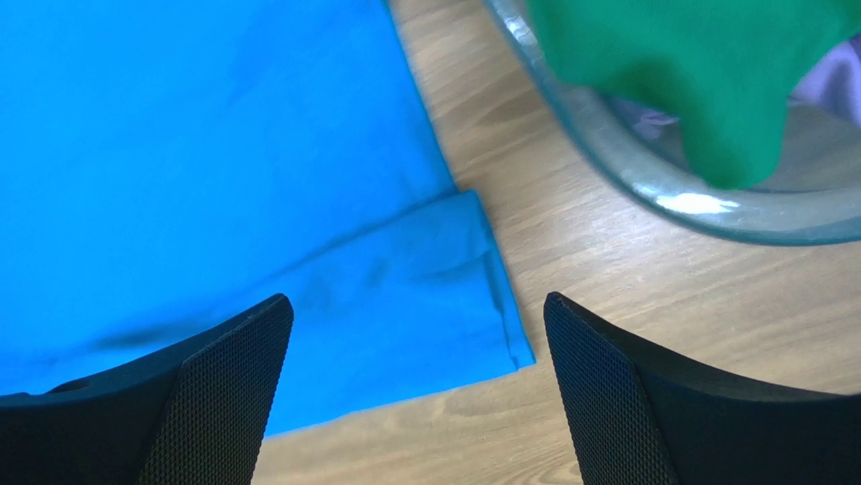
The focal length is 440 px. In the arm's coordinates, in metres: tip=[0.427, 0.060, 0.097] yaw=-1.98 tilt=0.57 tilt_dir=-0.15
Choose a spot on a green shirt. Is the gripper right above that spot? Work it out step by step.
Green shirt: at (697, 71)
Where the gripper would land: (448, 236)
Error right in the image ≈ 0.065 m
Error up in the image ≈ 0.071 m
Image right, in the arm's axes = (cos(yaw), sin(yaw)) = (cos(-1.98), sin(-1.98)) = (-0.398, -0.917)
Image up, in the arm's axes = (-sin(yaw), cos(yaw)) = (0.917, -0.398)
Move = error right × image right + error up × image up = 0.065 × (-0.398, -0.917) + 0.071 × (0.917, -0.398) = (0.039, -0.088) m
New position = tip + move = (0.427, 0.060) + (0.039, -0.088) = (0.466, -0.028) m
Length of the move = √(0.039² + (-0.088)²) = 0.096 m
Lined up (within 0.02 m)? 0.096 ≥ 0.02, so no
